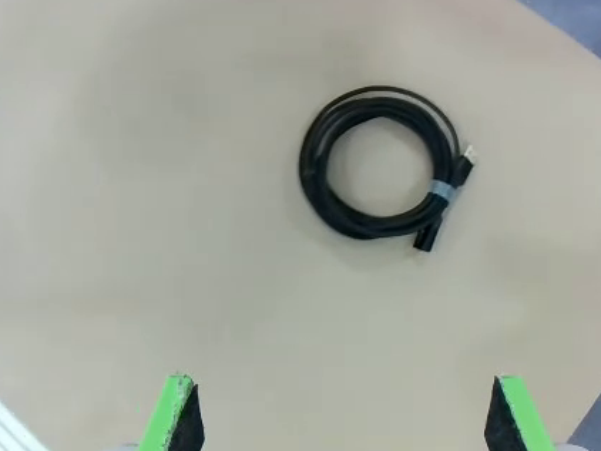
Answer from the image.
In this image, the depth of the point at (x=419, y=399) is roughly 0.393m.
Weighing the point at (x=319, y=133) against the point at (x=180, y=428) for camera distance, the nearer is the point at (x=180, y=428).
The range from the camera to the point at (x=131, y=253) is 0.440m.
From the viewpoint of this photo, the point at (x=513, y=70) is 0.412m away.
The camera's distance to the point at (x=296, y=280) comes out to 0.417m.
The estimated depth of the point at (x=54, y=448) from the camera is 0.433m.
